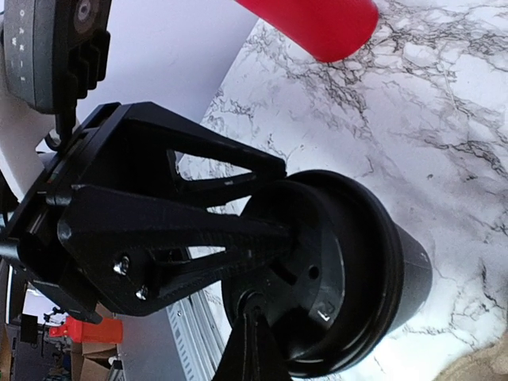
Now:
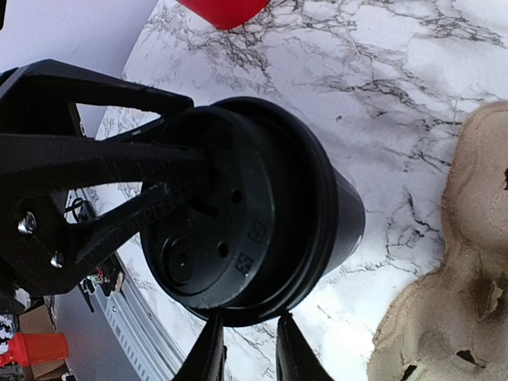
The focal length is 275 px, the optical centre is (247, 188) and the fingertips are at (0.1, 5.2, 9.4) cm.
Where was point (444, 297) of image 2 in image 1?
[490, 376]
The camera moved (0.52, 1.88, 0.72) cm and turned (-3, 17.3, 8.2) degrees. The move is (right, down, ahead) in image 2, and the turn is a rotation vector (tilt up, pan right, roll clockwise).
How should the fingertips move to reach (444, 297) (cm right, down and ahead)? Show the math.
Match in image 1: (490, 376)
Lens distortion: too large to triangulate
Depth ≈ 11.2 cm
Right of the camera ≈ 10.5 cm
Down from the camera ≈ 5.8 cm
From the fingertips = (right, down, depth) - fingertips = (10.5, 5.8, 11.2) - (0.1, 5.2, 9.4) = (10.4, 0.6, 1.8) cm
Is that point where the fingertips would close? no
